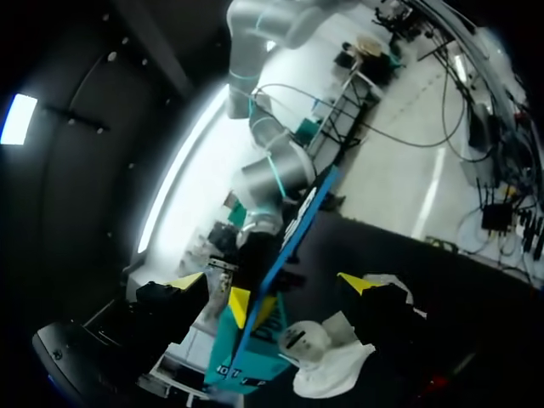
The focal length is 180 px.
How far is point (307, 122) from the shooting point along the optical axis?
8.627 ft

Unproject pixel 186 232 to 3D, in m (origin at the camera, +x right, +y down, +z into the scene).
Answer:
(-1.651, 0.458, 3.148)

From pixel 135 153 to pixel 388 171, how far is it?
369.5 centimetres

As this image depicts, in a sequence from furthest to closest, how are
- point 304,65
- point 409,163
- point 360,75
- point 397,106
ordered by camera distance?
point 304,65 → point 360,75 → point 397,106 → point 409,163

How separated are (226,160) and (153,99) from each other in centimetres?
174.6

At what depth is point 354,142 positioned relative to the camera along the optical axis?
2.835 meters

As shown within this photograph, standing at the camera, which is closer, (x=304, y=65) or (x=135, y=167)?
(x=135, y=167)

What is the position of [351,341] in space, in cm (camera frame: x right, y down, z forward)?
(10.3, 17.3, 17.1)

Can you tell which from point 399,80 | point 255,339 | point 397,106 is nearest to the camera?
point 255,339

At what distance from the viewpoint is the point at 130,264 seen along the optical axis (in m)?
2.760

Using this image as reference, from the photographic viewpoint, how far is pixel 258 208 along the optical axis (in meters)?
0.388

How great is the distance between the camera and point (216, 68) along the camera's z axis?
8.580ft

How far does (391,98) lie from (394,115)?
67.9 centimetres

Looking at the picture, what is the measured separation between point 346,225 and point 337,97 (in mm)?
3118

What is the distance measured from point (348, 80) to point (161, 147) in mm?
3802

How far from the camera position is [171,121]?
2.636 meters

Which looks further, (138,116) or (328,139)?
(328,139)

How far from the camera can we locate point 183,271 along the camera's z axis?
3200 millimetres

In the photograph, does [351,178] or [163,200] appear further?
[163,200]

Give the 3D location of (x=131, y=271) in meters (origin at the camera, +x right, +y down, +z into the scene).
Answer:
(-2.936, 1.308, 2.703)

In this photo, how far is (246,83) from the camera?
0.438 metres

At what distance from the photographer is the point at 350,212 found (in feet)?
6.615

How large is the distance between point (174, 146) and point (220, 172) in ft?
3.375
